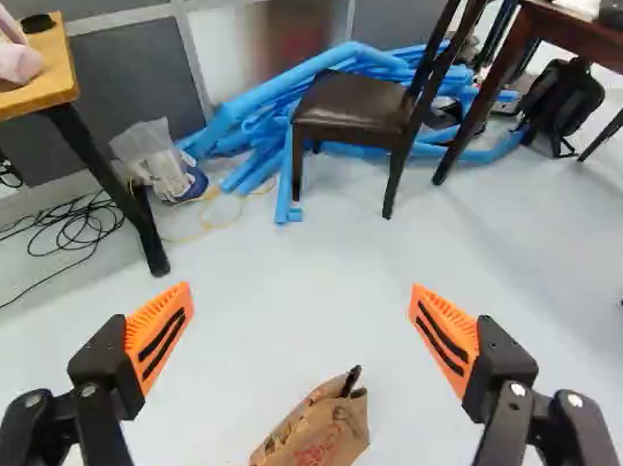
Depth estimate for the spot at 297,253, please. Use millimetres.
I'd say 1139 millimetres.
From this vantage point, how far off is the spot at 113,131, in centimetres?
Roughly 112.3 centimetres.
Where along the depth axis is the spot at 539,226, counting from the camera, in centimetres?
130.1 centimetres or so.
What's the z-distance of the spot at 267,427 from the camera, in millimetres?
Depth: 783 millimetres.
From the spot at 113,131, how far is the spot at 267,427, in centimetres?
Looks like 127.0 centimetres.
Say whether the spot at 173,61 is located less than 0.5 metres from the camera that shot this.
No.
